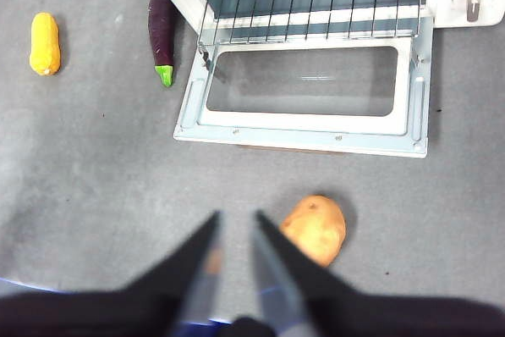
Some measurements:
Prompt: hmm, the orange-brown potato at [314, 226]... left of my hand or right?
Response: Right.

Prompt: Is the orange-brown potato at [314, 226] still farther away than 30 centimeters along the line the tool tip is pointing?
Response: No.

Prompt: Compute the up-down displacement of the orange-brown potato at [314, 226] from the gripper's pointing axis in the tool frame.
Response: 14.1 centimeters down.

